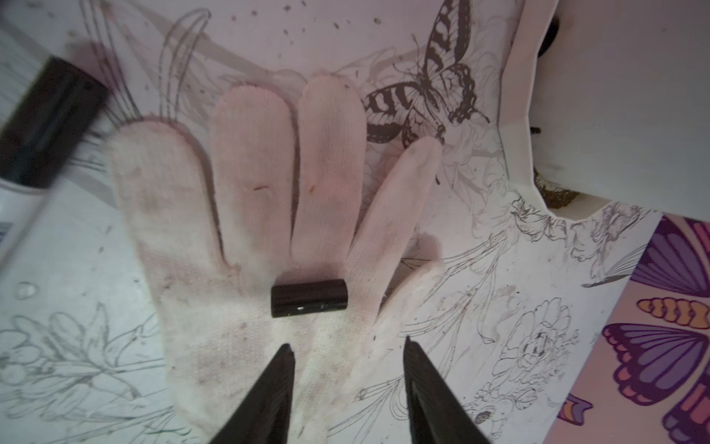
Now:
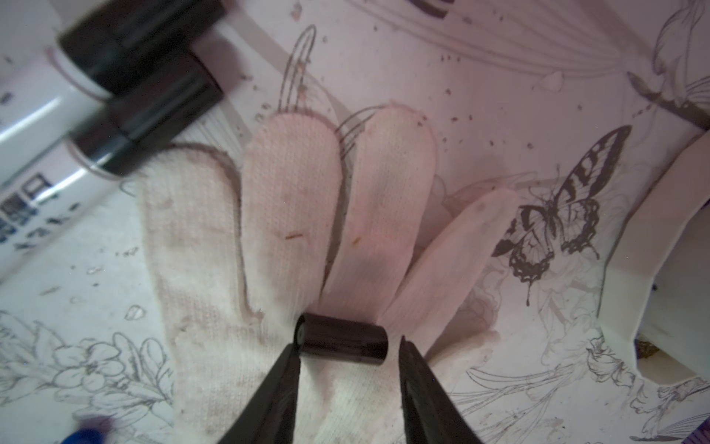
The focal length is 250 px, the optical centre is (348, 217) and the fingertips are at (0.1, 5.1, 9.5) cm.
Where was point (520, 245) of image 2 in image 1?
[407, 125]
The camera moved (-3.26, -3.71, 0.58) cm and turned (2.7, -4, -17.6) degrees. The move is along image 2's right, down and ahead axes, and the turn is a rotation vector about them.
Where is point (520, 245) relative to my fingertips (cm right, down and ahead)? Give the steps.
Same point in image 1: (407, 125)
Lens distortion: small, but non-square pixels can throw off triangulation
Depth by eye ≈ 11.8 cm
Right of the camera = (x − centre x) × depth / focal length = (520 − 348) × 11.8 / 250 = 8.1 cm
Down from the camera = (y − centre y) × depth / focal length = (245 − 217) × 11.8 / 250 = 1.3 cm
Offset = (right, down, depth) − fingertips = (8.1, 1.3, 11.8) − (0.1, 5.1, 9.5) = (8.0, -3.8, 2.3) cm
If I closed now, would that point be between the fingertips? no
